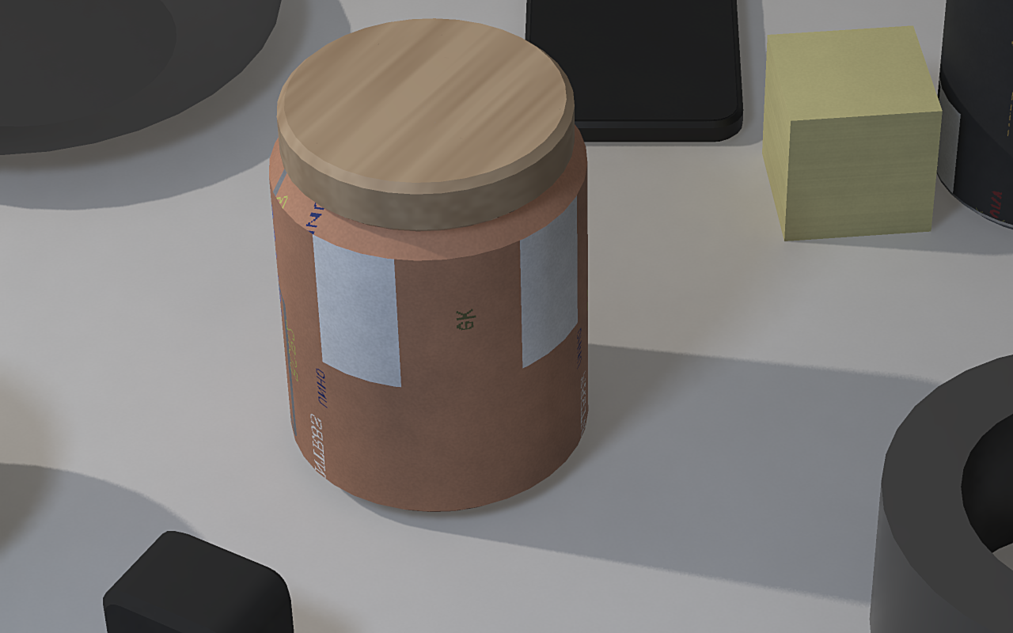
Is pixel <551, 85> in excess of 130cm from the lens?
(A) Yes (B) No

(B) No

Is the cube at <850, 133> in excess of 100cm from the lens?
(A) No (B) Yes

(A) No

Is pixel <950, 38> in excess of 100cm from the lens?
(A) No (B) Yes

(A) No

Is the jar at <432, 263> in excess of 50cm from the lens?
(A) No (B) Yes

(B) Yes

